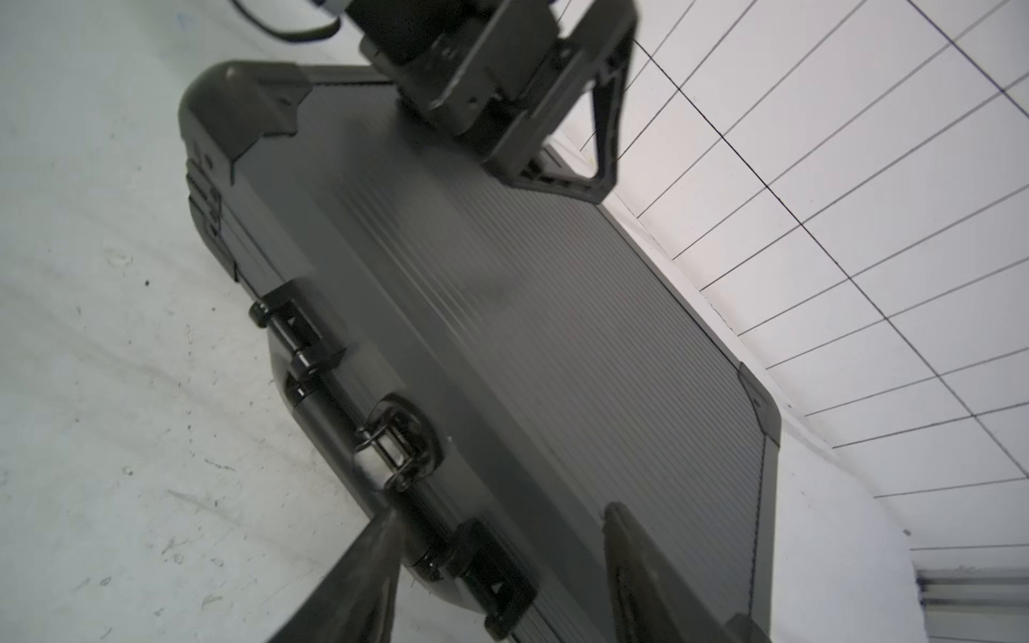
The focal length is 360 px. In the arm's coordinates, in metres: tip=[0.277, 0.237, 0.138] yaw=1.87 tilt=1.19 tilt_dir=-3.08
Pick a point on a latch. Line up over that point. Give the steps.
Latch: at (490, 580)
Spot straight below the gripper: (387, 573)
Gap right in the image: about 0.023 m
Gap up in the image: about -0.005 m
Image right, in the arm's axes = (cos(yaw), sin(yaw)) = (cos(1.87), sin(1.87)) = (-0.295, 0.956)
Image up, in the arm's axes = (-sin(yaw), cos(yaw)) = (-0.956, -0.295)
Move = gap right * image right + gap up * image up = 0.023 * (-0.295, 0.956) + (-0.005) * (-0.956, -0.295) = (-0.002, 0.023) m
New position = tip + move = (0.277, 0.237) + (-0.002, 0.023) = (0.275, 0.260) m
Distance to move = sqrt((-0.002)^2 + 0.023^2) = 0.023 m
Lined up to begin with (within 0.02 m)? 0.023 >= 0.02, so no
